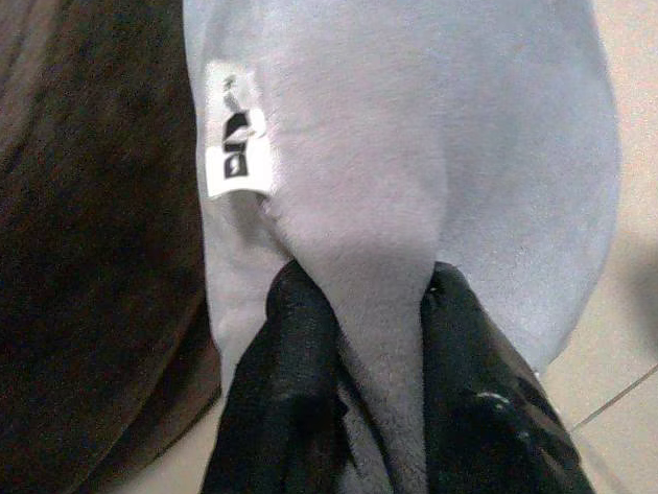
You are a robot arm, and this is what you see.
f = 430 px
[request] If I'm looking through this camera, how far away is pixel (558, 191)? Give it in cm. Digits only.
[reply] 12.2
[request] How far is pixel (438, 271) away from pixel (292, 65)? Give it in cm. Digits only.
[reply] 5.0
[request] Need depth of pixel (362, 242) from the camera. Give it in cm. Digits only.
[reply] 7.5
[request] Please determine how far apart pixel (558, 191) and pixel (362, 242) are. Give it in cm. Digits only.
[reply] 7.8
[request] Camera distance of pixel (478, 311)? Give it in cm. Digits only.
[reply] 7.0
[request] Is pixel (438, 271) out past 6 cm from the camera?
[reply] yes
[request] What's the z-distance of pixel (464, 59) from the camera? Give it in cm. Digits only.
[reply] 9.7
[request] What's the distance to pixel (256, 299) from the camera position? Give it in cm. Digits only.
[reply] 10.0
